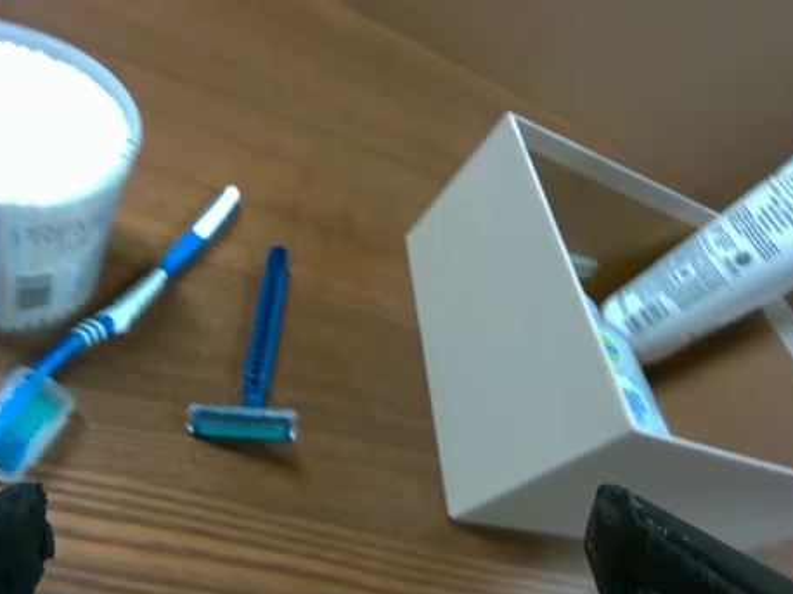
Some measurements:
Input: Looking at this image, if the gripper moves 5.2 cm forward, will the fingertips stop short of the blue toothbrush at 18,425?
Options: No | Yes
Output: Yes
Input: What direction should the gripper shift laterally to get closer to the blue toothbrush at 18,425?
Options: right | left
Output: left
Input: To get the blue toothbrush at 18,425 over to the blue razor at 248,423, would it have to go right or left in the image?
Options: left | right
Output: right
